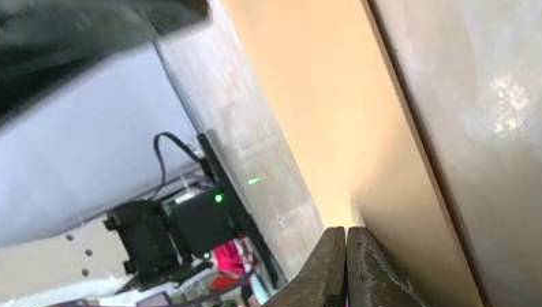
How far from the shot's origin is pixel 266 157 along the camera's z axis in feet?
0.877

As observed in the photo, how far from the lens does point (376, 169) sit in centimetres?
11.5

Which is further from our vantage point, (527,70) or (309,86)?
(309,86)

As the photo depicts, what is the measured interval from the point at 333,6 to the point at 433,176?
1.29 inches

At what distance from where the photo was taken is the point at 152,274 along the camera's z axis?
0.616 metres

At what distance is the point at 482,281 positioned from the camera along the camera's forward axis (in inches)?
3.59

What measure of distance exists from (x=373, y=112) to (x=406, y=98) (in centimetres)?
1.4

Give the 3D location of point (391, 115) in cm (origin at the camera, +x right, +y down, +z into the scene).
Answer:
(2.0, -0.6, 9.4)

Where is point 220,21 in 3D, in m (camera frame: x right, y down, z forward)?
(-0.017, -0.048, 0.220)

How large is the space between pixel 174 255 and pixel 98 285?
0.272 ft

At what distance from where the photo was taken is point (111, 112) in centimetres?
90.8

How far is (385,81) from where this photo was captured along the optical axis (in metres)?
0.090

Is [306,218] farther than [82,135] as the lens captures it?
No

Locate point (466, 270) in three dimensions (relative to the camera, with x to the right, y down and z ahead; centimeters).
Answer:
(3.2, 1.9, 9.3)

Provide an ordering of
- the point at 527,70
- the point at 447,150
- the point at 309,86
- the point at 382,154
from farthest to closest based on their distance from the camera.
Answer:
1. the point at 309,86
2. the point at 382,154
3. the point at 447,150
4. the point at 527,70

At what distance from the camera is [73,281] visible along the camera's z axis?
1.826 feet

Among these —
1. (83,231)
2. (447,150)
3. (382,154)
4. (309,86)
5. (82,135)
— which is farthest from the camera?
(82,135)

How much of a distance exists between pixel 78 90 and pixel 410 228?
811 mm

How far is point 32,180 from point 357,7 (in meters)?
0.913

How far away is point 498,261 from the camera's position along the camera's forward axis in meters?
0.082

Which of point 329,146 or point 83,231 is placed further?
point 83,231

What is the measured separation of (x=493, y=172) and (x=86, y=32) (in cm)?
9.8

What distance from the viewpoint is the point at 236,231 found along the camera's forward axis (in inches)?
25.48
